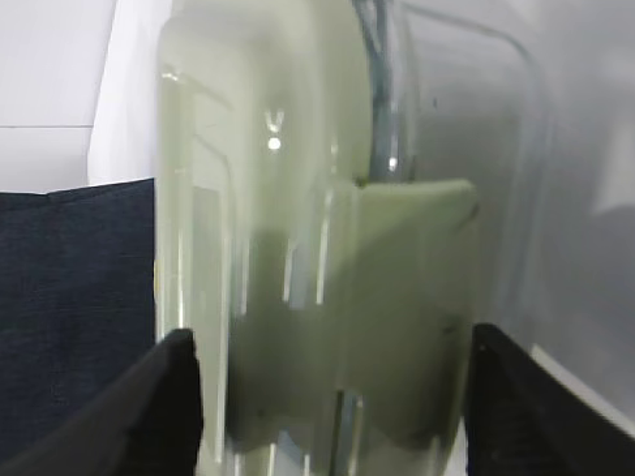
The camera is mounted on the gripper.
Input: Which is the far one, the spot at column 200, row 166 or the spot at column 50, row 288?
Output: the spot at column 50, row 288
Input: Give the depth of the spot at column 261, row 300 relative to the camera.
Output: 9.9 cm
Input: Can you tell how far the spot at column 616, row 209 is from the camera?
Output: 11.1 cm
